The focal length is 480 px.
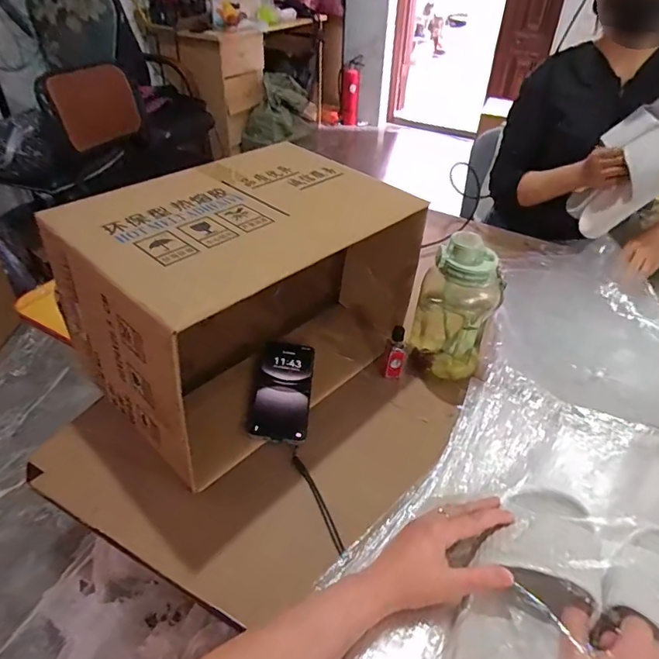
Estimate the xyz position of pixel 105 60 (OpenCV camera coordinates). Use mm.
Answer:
(-806, -971, 1740)

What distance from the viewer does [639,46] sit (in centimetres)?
95.8

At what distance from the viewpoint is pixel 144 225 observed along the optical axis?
53.0cm

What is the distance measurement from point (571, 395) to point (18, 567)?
1264mm

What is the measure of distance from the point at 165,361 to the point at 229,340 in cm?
19.4

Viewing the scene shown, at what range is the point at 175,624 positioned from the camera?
1009 millimetres

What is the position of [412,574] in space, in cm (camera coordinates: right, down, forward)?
(7.7, 22.8, 44.9)

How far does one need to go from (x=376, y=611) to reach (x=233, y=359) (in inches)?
14.62

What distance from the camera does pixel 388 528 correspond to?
52.7 cm

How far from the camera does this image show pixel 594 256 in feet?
2.98

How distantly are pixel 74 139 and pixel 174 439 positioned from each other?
5.069ft

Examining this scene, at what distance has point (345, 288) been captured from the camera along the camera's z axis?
799mm

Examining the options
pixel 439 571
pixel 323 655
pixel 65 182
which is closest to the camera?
pixel 323 655

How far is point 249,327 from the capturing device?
65.0cm

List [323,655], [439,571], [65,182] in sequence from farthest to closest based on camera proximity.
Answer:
[65,182] > [439,571] > [323,655]

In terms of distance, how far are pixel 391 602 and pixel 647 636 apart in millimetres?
211

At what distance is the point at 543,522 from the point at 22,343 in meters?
1.75

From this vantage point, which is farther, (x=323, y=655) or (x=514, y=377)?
(x=514, y=377)

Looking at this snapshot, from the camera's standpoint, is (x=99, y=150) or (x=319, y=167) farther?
(x=99, y=150)

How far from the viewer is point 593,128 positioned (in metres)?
1.06

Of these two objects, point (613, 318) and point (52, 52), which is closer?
point (613, 318)

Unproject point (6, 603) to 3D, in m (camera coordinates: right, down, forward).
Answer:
(-0.724, 0.615, 1.083)

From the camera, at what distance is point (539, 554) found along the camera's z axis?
459 mm
